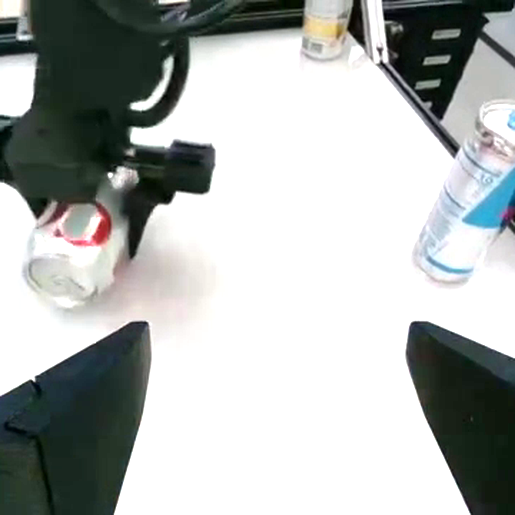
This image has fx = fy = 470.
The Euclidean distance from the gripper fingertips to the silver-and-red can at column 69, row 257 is 21.0 cm.
